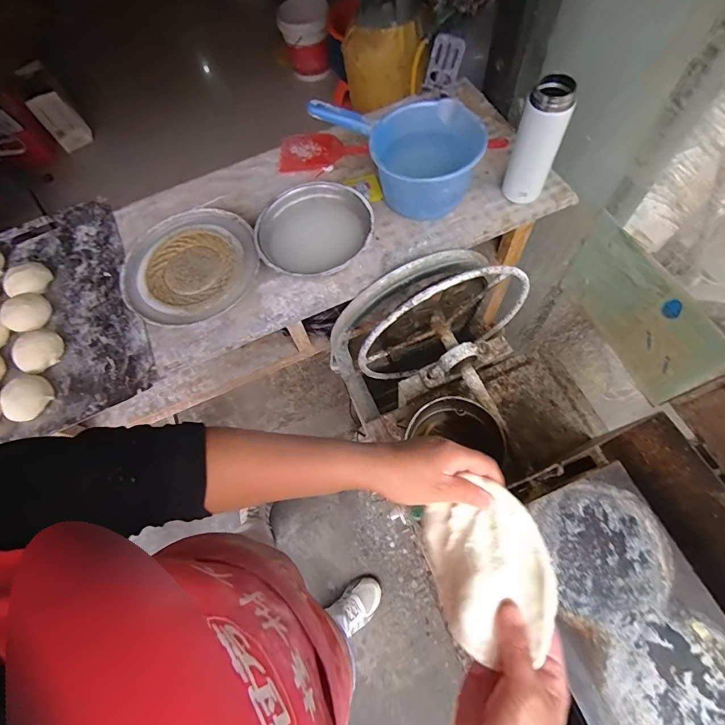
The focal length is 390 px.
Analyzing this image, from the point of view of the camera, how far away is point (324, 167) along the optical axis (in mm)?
764

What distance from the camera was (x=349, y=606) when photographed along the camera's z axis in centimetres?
111.9

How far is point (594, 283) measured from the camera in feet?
2.412

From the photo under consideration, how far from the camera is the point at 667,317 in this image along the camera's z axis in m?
0.608

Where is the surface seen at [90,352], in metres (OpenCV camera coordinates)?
(-0.443, -0.016, 0.641)

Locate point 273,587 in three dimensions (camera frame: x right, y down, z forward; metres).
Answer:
(-0.098, 0.248, 0.432)

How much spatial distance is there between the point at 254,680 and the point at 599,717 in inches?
16.09

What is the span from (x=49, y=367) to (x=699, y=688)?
3.086ft

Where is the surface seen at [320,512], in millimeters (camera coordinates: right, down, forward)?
(-137, 484, 1271)

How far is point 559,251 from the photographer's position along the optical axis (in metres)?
0.815

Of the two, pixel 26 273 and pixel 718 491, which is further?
pixel 26 273

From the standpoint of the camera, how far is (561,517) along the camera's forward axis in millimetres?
488

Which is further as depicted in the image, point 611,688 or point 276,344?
point 276,344

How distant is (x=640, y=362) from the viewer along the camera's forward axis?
69.9cm

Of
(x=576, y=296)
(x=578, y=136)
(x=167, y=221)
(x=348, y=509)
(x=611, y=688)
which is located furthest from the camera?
(x=348, y=509)

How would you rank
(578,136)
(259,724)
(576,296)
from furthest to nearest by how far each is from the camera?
(576,296) > (578,136) > (259,724)

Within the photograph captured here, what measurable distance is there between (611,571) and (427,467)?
30.2cm

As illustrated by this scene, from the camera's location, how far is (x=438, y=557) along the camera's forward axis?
365 millimetres

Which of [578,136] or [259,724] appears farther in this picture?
[578,136]

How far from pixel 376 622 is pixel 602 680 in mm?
868

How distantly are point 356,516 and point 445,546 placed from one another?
96.1 cm

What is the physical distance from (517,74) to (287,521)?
4.215 ft

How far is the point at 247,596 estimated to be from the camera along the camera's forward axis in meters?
0.357
